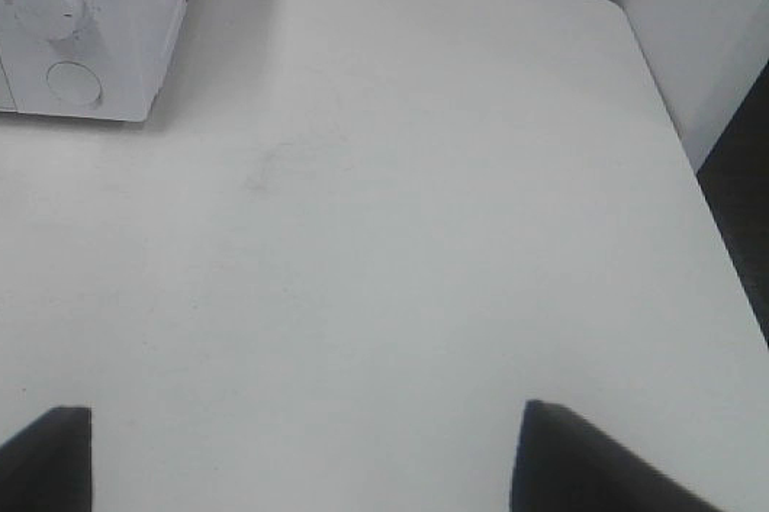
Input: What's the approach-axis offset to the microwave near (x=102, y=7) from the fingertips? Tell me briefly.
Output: Around 37.8 cm forward.
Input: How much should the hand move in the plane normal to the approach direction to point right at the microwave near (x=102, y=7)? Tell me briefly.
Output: Translate 11.7 cm to the left and 6.1 cm up.
